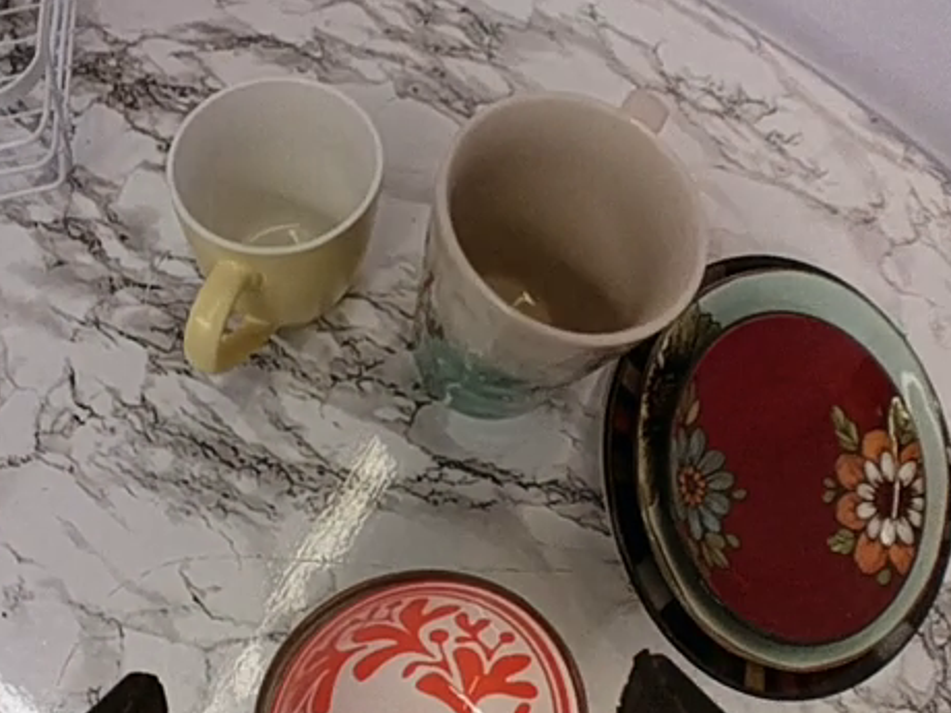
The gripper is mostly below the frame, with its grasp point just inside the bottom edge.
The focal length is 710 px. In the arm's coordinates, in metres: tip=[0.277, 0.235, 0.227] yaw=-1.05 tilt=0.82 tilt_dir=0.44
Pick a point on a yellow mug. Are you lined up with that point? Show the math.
Yellow mug: pixel (271, 170)
Spot straight below the gripper: (350, 656)
Error right in the picture ≈ -0.034 m
Error up in the picture ≈ 0.197 m
Picture right, in the arm's axes = (cos(yaw), sin(yaw)) = (cos(-1.05), sin(-1.05)) = (0.498, -0.867)
Picture up, in the arm's axes = (-sin(yaw), cos(yaw)) = (0.867, 0.498)
Move = error right * picture right + error up * picture up = -0.034 * (0.498, -0.867) + 0.197 * (0.867, 0.498) = (0.154, 0.128) m
New position = tip + move = (0.277, 0.235) + (0.154, 0.128) = (0.431, 0.363) m
Distance to move = sqrt(0.154^2 + 0.128^2) = 0.200 m
Lined up (within 0.02 m)? 0.200 >= 0.02, so no
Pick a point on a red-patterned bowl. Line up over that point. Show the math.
Red-patterned bowl: pixel (424, 707)
Spot straight below the gripper: (350, 656)
Error right in the picture ≈ 0.025 m
Error up in the picture ≈ -0.020 m
Picture right, in the arm's axes = (cos(yaw), sin(yaw)) = (cos(-1.05), sin(-1.05)) = (0.498, -0.867)
Picture up, in the arm's axes = (-sin(yaw), cos(yaw)) = (0.867, 0.498)
Move = error right * picture right + error up * picture up = 0.025 * (0.498, -0.867) + (-0.020) * (0.867, 0.498) = (-0.005, -0.032) m
New position = tip + move = (0.277, 0.235) + (-0.005, -0.032) = (0.272, 0.203) m
Distance to move = sqrt((-0.005)^2 + (-0.032)^2) = 0.032 m
Lined up before the move (within 0.02 m)? 0.032 >= 0.02, so no
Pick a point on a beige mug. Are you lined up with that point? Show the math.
Beige mug: pixel (567, 240)
Spot straight below the gripper: (350, 656)
Error right in the picture ≈ 0.090 m
Error up in the picture ≈ 0.159 m
Picture right, in the arm's axes = (cos(yaw), sin(yaw)) = (cos(-1.05), sin(-1.05)) = (0.498, -0.867)
Picture up, in the arm's axes = (-sin(yaw), cos(yaw)) = (0.867, 0.498)
Move = error right * picture right + error up * picture up = 0.090 * (0.498, -0.867) + 0.159 * (0.867, 0.498) = (0.183, 0.001) m
New position = tip + move = (0.277, 0.235) + (0.183, 0.001) = (0.460, 0.236) m
Distance to move = sqrt(0.183^2 + 0.001^2) = 0.183 m
Lined up (within 0.02 m)? 0.183 >= 0.02, so no
